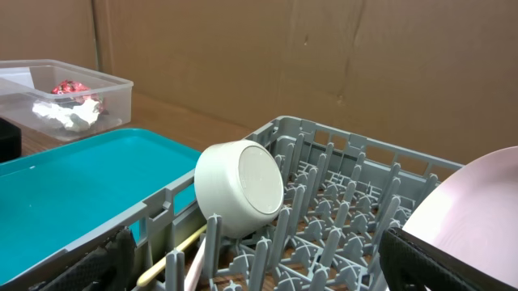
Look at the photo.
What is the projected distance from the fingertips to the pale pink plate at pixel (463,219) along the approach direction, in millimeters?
143 millimeters
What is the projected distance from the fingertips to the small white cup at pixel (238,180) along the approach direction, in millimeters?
158 millimeters
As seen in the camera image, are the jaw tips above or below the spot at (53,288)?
above
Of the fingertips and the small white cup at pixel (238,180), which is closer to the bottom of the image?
the fingertips
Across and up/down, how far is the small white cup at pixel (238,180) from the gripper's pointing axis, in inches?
0.8 inches left, 2.9 inches down
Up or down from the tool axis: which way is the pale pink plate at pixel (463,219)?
down
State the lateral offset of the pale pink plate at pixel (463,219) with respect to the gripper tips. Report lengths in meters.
0.214 meters right
